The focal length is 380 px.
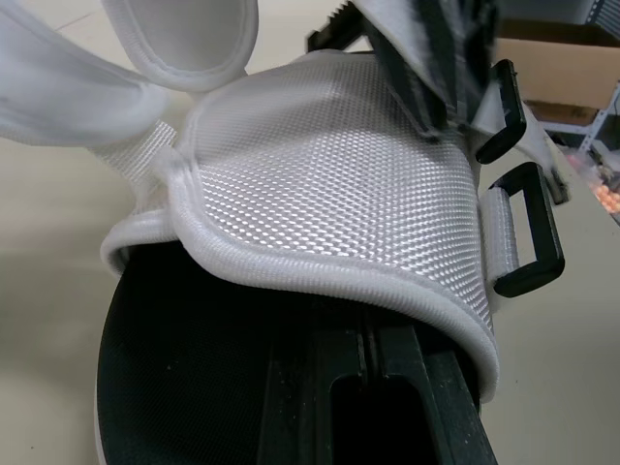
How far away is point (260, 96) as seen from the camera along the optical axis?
101 mm

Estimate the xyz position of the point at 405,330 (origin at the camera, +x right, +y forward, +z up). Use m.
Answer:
(0.016, 0.064, -0.016)

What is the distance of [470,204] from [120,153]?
0.313 ft

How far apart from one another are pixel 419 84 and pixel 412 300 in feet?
0.166

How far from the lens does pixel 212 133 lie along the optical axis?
0.092m

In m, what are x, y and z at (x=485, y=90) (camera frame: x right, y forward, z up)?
(0.042, 0.091, 0.034)

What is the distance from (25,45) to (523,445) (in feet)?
0.504

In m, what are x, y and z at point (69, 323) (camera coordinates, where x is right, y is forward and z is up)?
(-0.078, 0.122, -0.029)

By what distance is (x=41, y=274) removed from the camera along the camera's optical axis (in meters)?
0.137

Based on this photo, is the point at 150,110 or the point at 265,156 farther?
the point at 150,110

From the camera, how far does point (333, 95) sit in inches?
3.71

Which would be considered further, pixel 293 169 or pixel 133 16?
pixel 133 16

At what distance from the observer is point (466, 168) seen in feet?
0.302

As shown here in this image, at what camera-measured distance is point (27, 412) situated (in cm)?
10.2

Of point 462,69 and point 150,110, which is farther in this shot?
point 150,110

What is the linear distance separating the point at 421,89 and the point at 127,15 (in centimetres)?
8.5

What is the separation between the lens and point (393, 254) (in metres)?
0.065

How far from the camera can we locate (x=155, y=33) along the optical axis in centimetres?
11.3

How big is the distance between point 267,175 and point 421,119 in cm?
3.8

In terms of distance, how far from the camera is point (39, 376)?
0.109m

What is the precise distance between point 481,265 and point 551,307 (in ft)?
0.233
